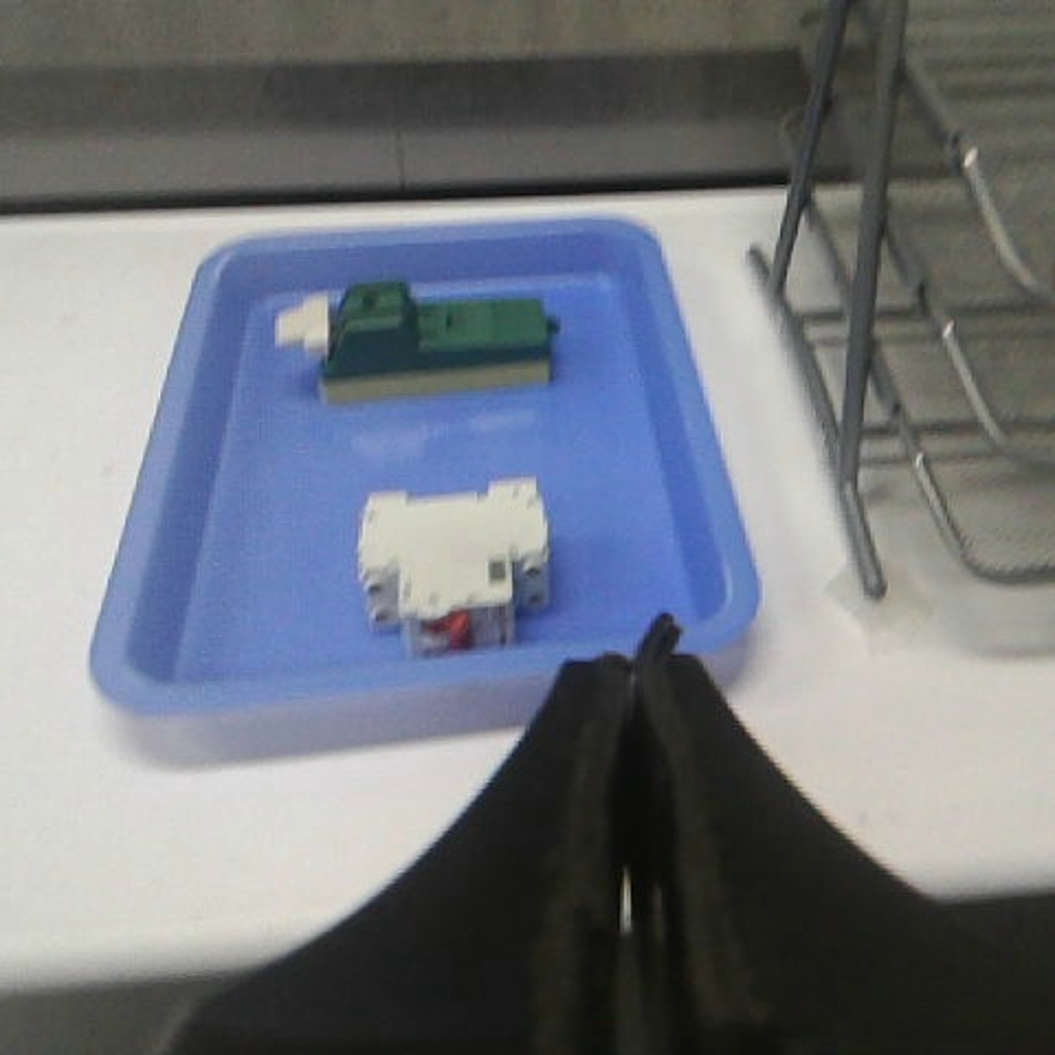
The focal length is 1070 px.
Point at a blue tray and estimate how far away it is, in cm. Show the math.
Position in the image: (234, 605)
Edge pixels: (140, 482), (714, 438)
Size in the image = sqrt((714 - 140)^2 + (482 - 438)^2) = 576 px
Real size: about 25.5 cm
Distance from the camera = focal length * real size / size in the image = 1070 * 25.5 / 576 = 47.4 cm
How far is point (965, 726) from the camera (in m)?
0.42
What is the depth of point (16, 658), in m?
0.44
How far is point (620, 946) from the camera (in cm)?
9.0
